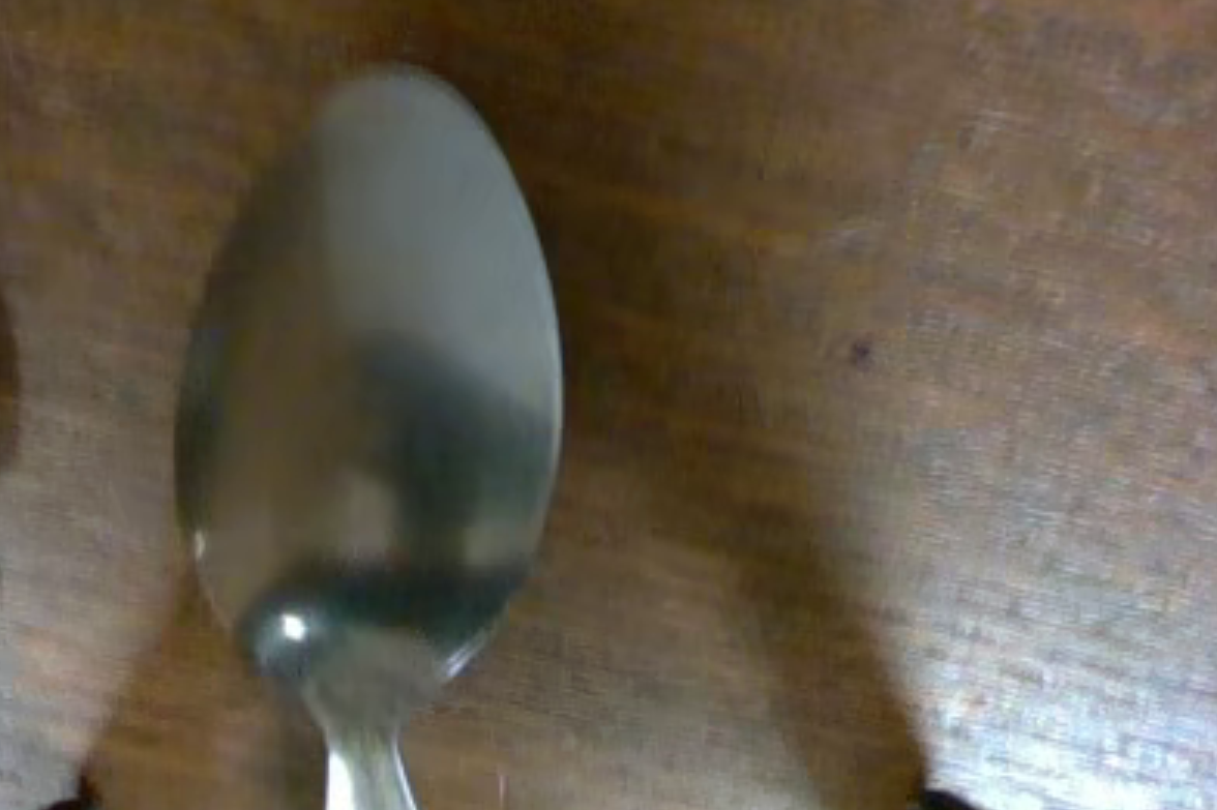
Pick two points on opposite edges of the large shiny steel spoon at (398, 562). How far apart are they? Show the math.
True span ≈ 2.7 cm
Edge pixels: (184, 526), (520, 583)
Span in pixels = √((520 - 184)² + (583 - 526)²) = 341 px
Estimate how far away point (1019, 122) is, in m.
0.07
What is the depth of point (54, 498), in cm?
8.5
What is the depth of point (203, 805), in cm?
9.5
